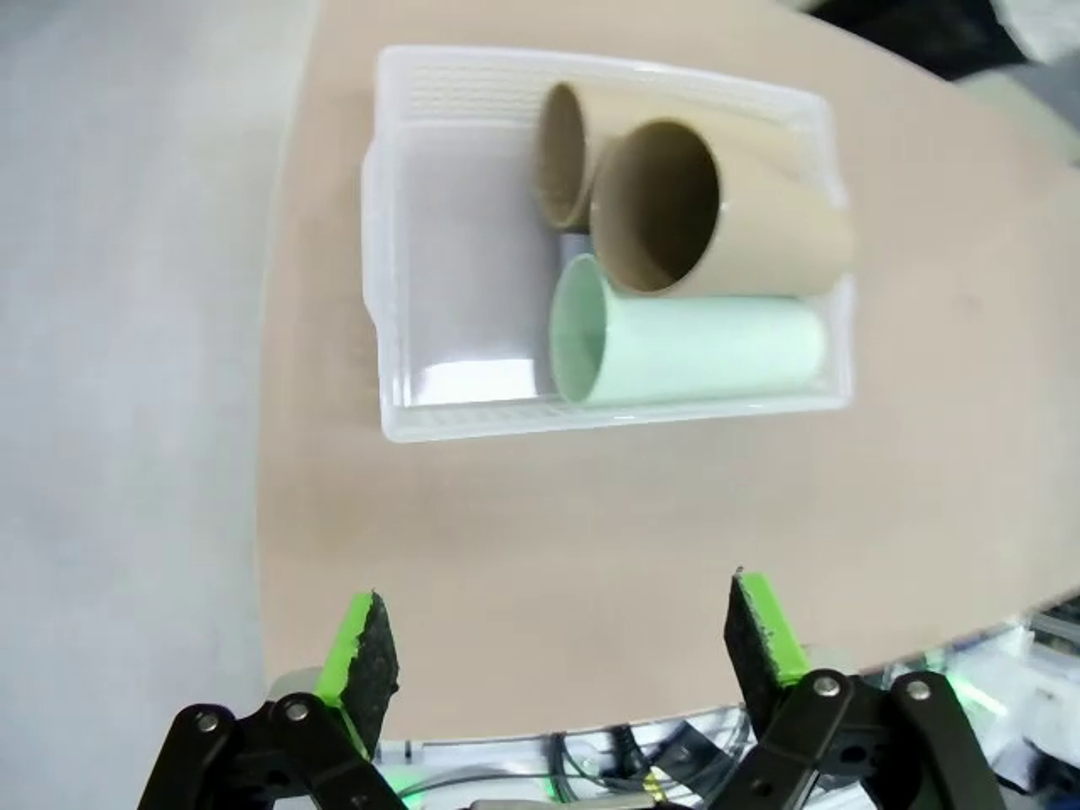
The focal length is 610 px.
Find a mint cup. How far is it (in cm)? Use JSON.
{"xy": [692, 346], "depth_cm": 31.4}
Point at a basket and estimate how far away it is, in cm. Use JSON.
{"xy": [456, 253], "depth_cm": 36.8}
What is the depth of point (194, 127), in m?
0.833
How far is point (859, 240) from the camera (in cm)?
43.1
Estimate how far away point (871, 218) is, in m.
0.433
